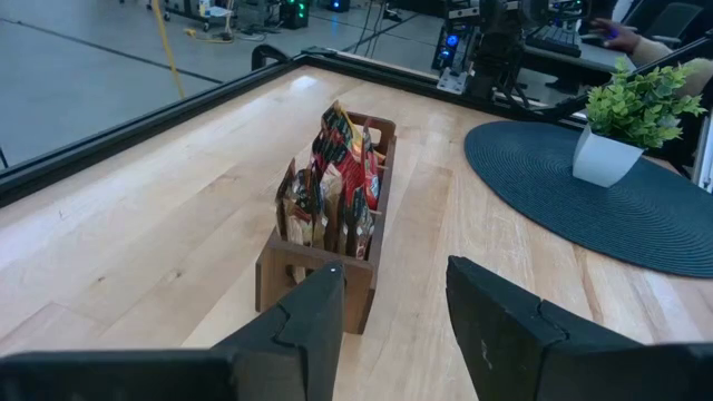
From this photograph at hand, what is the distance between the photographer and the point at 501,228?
0.39 meters

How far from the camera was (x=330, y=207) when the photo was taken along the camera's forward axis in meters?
0.25

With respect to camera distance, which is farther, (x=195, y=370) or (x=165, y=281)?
(x=165, y=281)

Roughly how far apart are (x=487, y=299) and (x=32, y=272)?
0.31m

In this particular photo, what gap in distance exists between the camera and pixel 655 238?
0.41 metres

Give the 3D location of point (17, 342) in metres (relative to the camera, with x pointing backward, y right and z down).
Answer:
(-0.211, -0.202, 0.082)

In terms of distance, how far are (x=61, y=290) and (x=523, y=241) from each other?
0.40m

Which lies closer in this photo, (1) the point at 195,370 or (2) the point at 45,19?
(1) the point at 195,370

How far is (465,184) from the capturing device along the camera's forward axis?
45.0cm

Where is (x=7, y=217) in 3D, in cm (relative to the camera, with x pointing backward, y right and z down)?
(-28.7, -28.3, 1.1)

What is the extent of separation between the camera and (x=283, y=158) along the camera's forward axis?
1.413 feet

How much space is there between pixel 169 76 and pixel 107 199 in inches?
113.99

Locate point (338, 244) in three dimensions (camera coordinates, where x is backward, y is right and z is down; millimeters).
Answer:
(-246, -14, 28)

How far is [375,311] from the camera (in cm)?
27.0

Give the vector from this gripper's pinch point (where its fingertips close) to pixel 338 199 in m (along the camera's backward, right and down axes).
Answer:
(-0.141, -0.025, -0.022)

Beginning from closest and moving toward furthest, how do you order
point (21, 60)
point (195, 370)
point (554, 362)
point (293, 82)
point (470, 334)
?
1. point (195, 370)
2. point (554, 362)
3. point (470, 334)
4. point (293, 82)
5. point (21, 60)

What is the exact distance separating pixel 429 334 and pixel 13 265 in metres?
0.30

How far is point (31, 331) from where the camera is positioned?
0.714ft

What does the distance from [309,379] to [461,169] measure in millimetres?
450

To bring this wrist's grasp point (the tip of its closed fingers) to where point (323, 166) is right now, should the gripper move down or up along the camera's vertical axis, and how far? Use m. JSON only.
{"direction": "up", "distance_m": 0.046}

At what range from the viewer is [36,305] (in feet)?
0.76

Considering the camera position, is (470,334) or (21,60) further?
(21,60)

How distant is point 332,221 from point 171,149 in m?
0.26

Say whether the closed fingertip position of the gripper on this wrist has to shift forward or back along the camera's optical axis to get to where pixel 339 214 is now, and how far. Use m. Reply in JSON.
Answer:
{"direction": "forward", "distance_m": 0.138}

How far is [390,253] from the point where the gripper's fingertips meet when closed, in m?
0.22

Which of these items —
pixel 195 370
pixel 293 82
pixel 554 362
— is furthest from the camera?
pixel 293 82

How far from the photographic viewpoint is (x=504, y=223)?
0.40 metres
